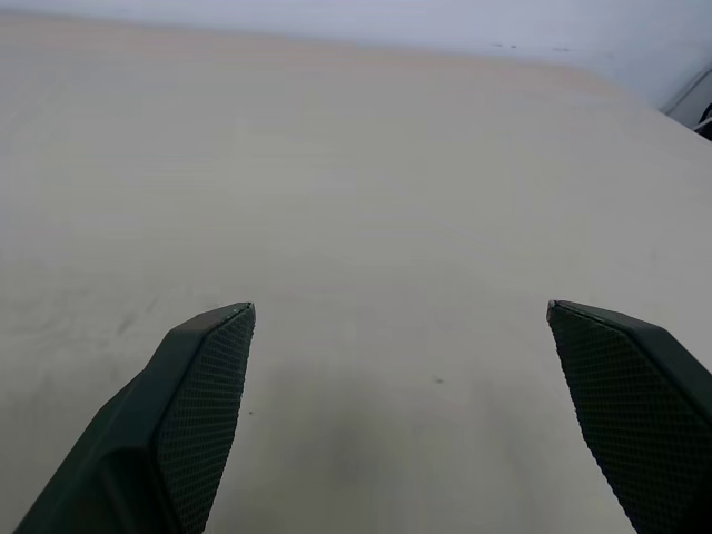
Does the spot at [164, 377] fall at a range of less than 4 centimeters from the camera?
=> nope
